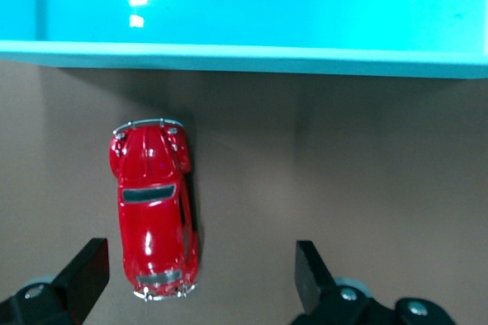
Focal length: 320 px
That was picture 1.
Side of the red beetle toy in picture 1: left.
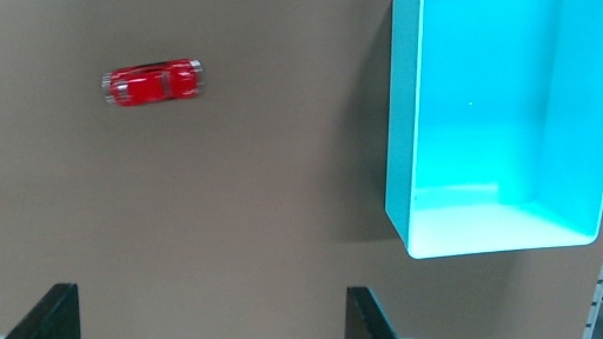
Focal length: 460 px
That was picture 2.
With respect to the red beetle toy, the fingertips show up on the right side of the frame.
